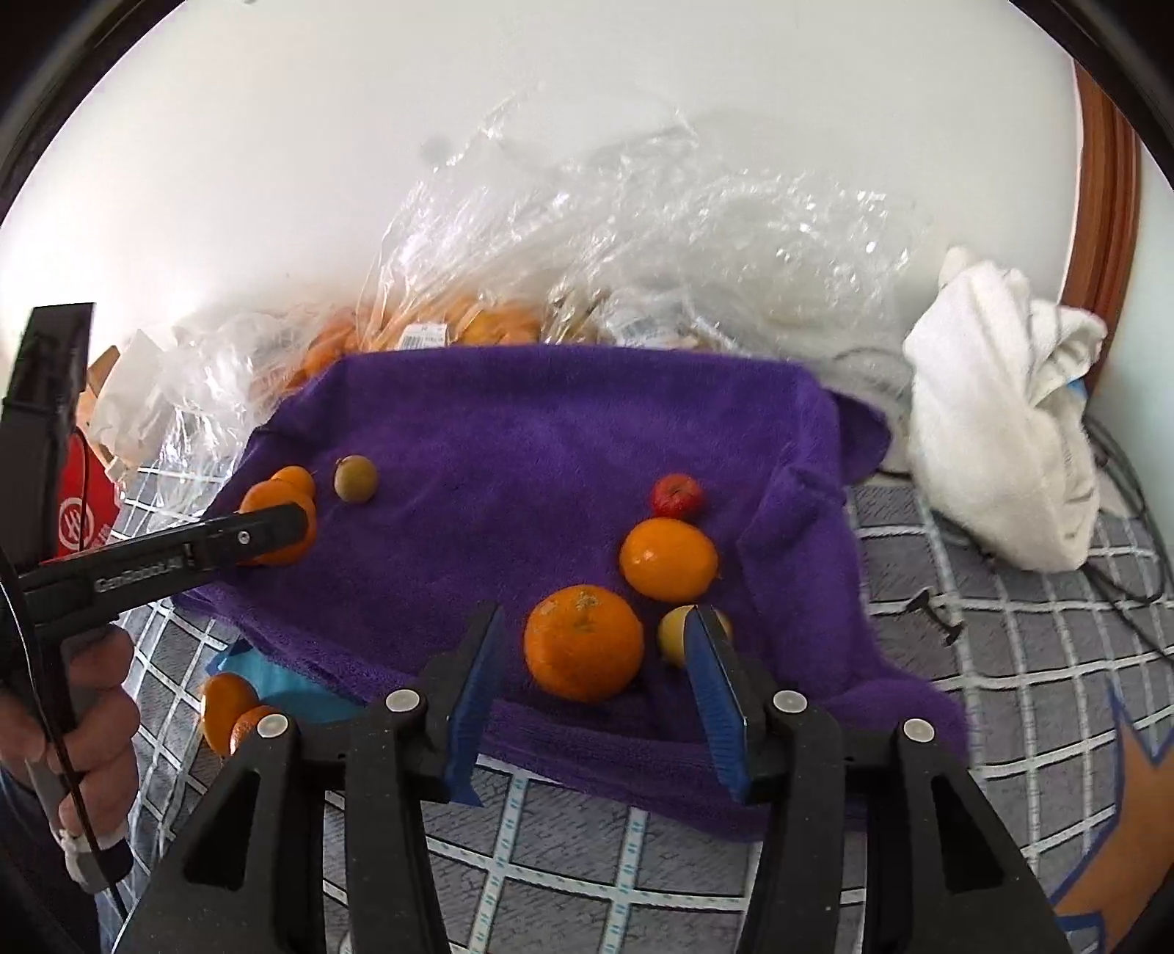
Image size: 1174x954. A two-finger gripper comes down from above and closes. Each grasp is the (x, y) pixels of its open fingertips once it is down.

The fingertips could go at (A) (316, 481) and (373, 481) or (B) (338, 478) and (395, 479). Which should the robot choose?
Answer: B

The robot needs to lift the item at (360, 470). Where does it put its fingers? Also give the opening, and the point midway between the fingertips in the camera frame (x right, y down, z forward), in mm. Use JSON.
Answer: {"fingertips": [[350, 514], [376, 464]], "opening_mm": 38, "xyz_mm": [-131, -7, 233]}

